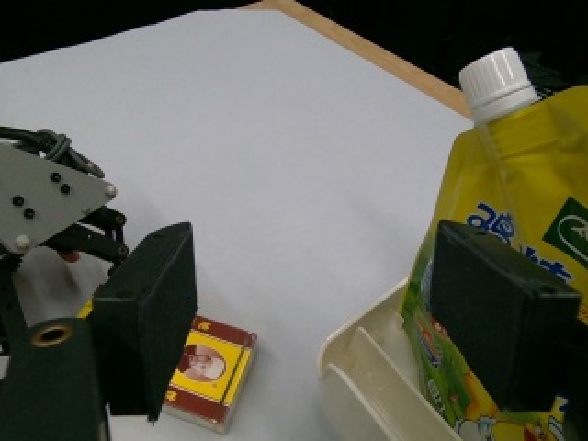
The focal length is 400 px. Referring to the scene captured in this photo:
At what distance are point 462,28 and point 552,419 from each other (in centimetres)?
178.9

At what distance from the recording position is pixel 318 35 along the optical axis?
589 millimetres

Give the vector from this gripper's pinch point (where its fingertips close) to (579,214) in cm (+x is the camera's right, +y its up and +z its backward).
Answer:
(8.7, 0.9, -1.8)

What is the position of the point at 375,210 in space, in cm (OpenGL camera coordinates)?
(7.5, 0.9, -37.1)

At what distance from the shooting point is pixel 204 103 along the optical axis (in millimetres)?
464

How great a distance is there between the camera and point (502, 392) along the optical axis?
0.242 feet

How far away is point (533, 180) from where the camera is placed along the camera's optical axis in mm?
141

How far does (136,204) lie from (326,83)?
0.933 ft

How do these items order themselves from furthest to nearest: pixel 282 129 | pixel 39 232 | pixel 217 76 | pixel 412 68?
pixel 412 68, pixel 217 76, pixel 282 129, pixel 39 232

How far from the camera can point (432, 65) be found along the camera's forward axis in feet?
5.538

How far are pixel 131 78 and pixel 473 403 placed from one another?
0.493 meters

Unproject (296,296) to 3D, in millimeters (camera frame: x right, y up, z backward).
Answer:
(2, -59, -308)

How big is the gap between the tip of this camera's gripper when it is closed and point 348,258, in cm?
22.7

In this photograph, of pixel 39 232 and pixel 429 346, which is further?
pixel 429 346

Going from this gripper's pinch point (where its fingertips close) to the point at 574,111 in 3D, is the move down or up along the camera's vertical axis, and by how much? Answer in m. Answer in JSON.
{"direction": "up", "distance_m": 0.039}

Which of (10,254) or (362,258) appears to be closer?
(10,254)

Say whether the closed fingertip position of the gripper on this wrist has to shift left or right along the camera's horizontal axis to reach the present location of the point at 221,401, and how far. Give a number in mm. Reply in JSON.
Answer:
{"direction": "left", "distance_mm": 48}

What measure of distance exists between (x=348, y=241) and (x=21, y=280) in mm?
264

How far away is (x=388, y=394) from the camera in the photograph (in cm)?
23.2

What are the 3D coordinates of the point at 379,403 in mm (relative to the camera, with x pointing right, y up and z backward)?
(52, -112, -246)

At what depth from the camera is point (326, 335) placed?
11.38 inches

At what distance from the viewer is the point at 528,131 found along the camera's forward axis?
0.449ft

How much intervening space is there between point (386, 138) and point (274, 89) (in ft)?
0.506

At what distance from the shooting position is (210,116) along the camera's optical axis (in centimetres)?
44.9

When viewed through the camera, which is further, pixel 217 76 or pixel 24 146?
pixel 217 76

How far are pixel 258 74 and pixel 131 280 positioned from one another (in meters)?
0.483

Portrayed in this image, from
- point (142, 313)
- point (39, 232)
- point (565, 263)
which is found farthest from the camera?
point (39, 232)
